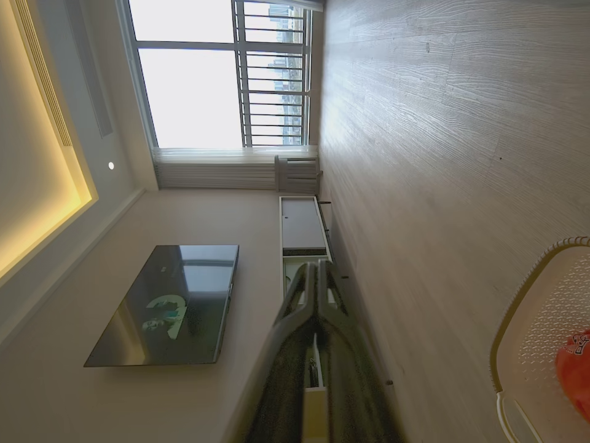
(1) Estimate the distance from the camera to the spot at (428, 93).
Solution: 0.96 m
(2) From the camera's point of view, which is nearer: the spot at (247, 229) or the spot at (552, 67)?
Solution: The spot at (552, 67)
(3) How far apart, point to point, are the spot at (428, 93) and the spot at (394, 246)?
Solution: 0.64 m
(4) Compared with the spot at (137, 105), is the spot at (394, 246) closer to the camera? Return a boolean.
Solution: True
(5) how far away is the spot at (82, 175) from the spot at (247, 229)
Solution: 1.54 m
